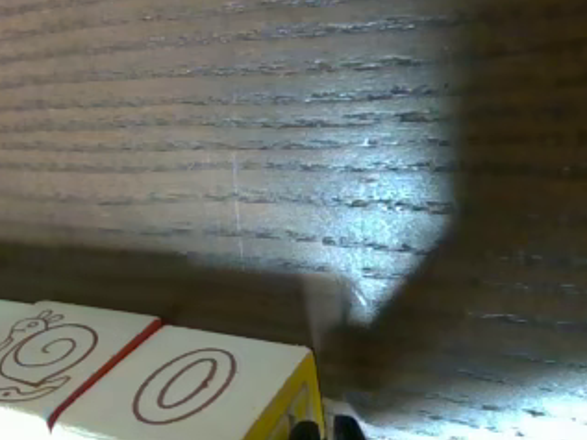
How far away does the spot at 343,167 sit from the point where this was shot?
Roughly 8.3 cm.
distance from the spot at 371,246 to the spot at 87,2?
Roughly 5.5 cm.
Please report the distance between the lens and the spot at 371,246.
Roughly 8.6 cm.
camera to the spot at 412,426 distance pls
Roughly 9.5 cm.
